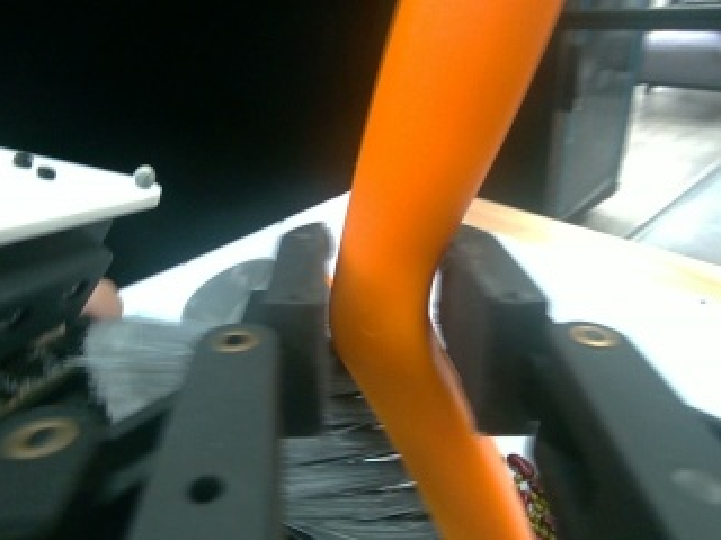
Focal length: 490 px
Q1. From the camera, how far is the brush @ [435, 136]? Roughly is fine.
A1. 8 centimeters

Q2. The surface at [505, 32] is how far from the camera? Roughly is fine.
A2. 7 centimeters

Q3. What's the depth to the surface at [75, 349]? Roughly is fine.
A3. 14 centimeters

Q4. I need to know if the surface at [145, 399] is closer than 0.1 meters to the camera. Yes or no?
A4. no

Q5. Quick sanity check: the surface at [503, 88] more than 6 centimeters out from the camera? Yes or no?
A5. yes

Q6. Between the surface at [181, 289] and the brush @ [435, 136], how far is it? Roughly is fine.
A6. 42 centimeters

